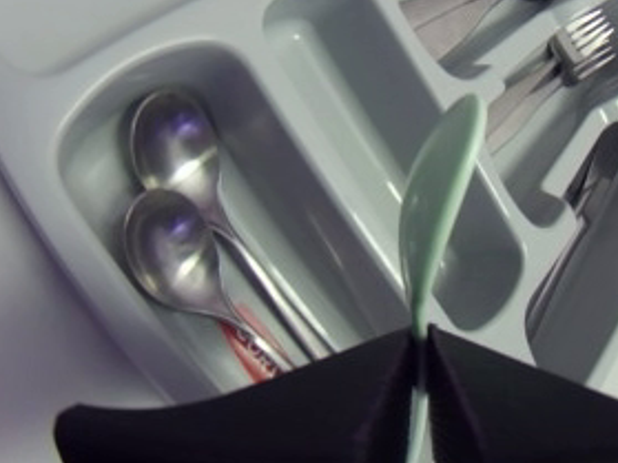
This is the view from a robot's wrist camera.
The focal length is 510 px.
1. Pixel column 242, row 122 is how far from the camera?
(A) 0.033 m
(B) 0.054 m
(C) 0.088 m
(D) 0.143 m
D
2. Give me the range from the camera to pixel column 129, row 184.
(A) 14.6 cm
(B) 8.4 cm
A
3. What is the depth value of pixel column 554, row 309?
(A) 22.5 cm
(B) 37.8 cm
A
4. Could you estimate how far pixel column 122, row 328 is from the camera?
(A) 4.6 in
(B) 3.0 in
A
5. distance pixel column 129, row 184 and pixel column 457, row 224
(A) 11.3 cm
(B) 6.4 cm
A
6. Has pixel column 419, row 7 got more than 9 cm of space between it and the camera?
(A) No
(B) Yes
B
